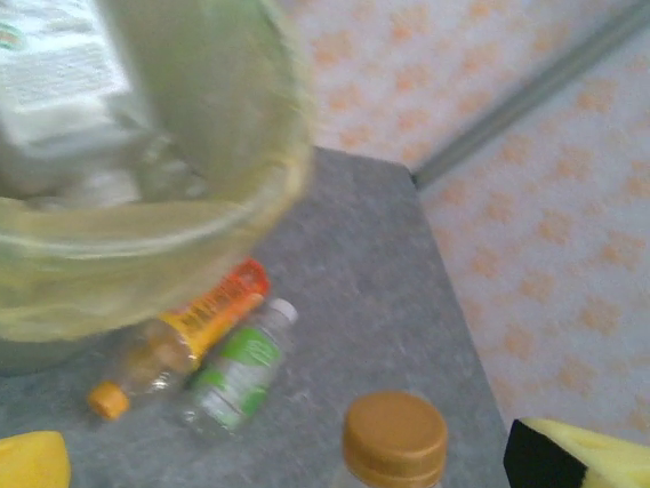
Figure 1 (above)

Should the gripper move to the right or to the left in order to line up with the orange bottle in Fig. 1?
Left.

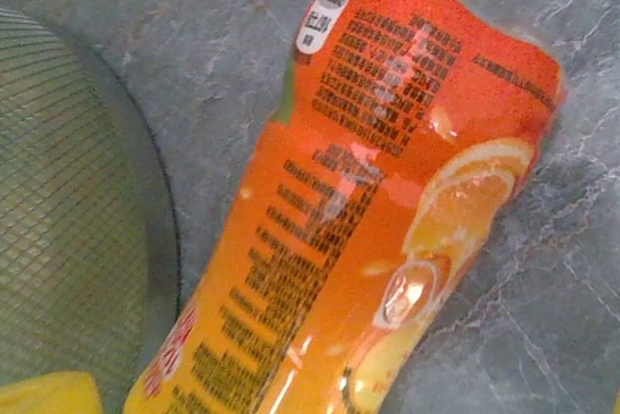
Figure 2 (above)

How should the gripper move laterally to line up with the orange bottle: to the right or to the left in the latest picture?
Right.

